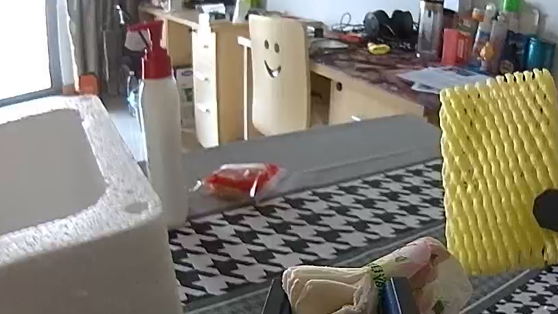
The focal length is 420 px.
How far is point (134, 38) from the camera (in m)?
2.734
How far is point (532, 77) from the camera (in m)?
0.213
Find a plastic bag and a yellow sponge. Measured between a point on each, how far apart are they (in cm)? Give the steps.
Plastic bag: pixel (237, 181), depth ≈ 44.6 cm
Yellow sponge: pixel (500, 128), depth ≈ 21.0 cm
Difference in the image plane ≈ 19.5 cm
Depth difference = 44.6 − 21.0 = 23.6 cm
Distance = √(difference in the image plane² + depth difference²) = √(19.5² + 23.6²) = 30.6 cm
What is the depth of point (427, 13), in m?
1.221
